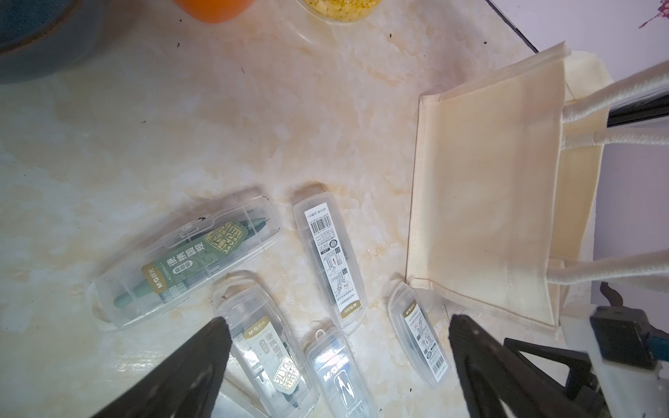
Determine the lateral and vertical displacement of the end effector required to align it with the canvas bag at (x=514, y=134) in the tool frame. 17.0 centimetres right and 4.0 centimetres up should do it.
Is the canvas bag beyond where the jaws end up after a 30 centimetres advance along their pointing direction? no
